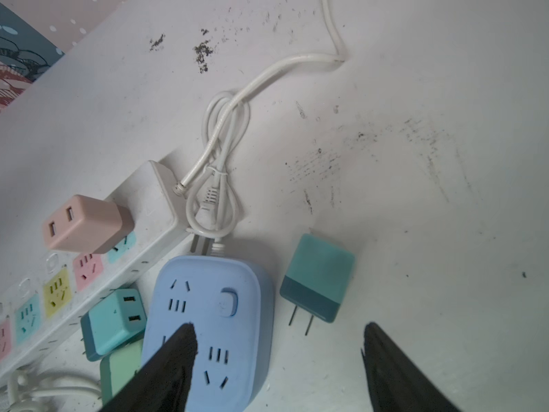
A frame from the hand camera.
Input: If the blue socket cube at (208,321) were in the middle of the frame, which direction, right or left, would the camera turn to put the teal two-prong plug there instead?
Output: right
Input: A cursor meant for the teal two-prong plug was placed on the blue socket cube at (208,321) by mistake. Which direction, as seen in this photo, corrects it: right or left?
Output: right
